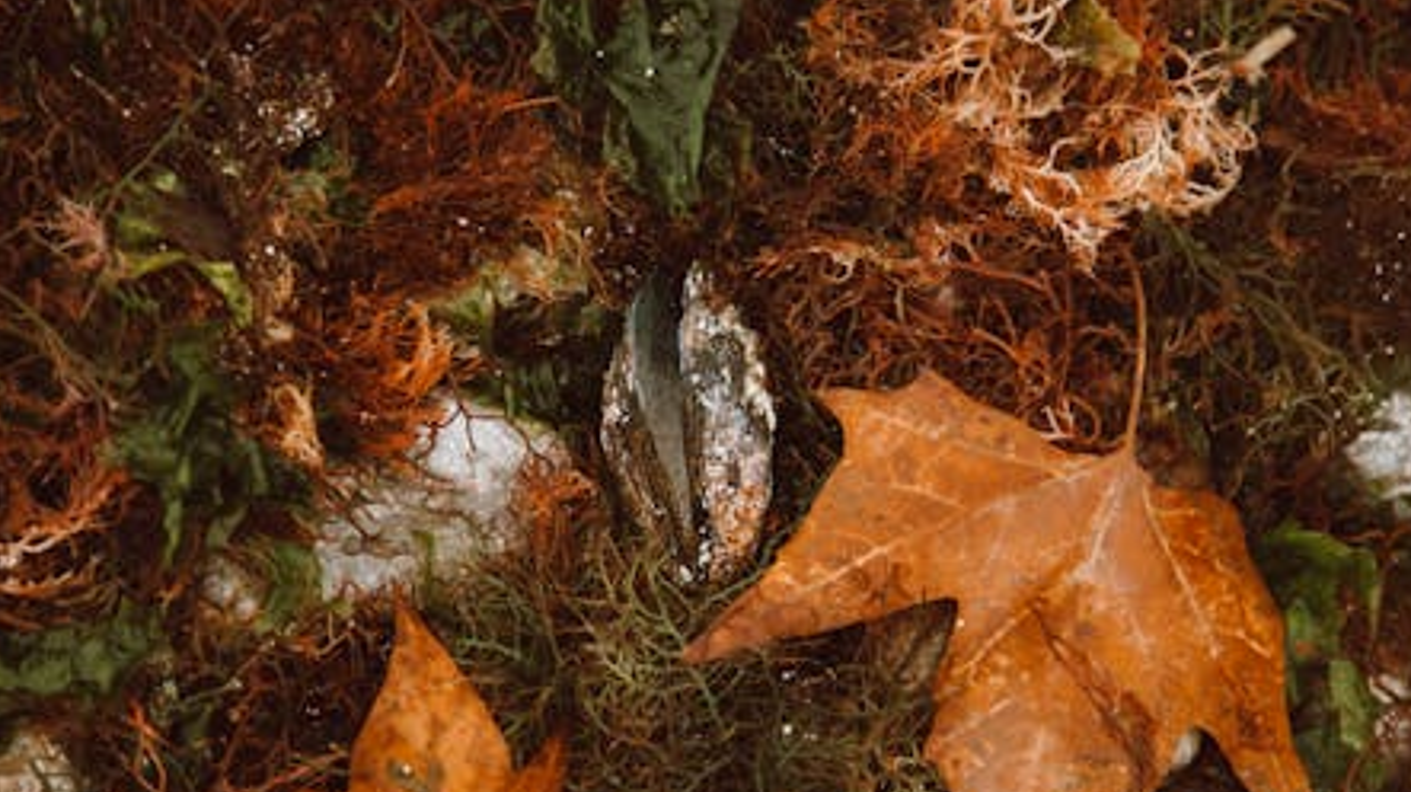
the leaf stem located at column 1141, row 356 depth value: 57cm.
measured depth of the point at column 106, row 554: 57cm.
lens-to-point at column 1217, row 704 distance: 55cm.
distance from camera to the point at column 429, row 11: 57cm.
